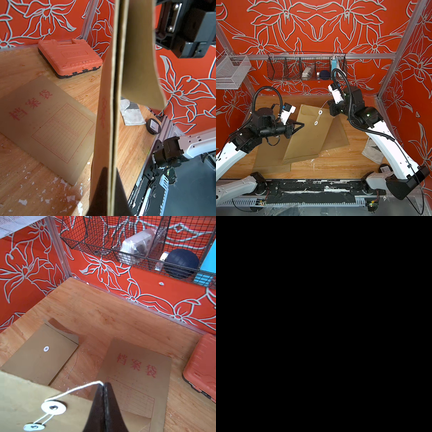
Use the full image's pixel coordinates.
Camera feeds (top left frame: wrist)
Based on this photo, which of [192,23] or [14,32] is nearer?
[192,23]

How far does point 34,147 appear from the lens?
364 mm

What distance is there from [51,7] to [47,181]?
657 millimetres

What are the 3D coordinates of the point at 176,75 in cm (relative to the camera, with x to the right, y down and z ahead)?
(36.0, -15.9, 63.2)

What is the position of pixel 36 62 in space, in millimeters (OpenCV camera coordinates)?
(-315, -192, 536)

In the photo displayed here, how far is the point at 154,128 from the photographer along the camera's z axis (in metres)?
0.614

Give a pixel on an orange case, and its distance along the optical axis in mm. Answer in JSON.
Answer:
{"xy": [69, 56], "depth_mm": 564}

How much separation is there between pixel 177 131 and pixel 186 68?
34.2 centimetres

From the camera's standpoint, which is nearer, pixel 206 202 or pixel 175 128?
pixel 206 202

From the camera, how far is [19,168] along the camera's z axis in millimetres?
325

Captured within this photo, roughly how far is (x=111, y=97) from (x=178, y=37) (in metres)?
0.145

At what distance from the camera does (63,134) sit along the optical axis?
1.380 feet

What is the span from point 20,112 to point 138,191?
0.474 m

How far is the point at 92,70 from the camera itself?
2.213 ft

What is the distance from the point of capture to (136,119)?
617 mm

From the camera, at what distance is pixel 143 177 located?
47.0cm

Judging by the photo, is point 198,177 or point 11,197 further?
point 198,177

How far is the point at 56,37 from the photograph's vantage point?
68.2 cm
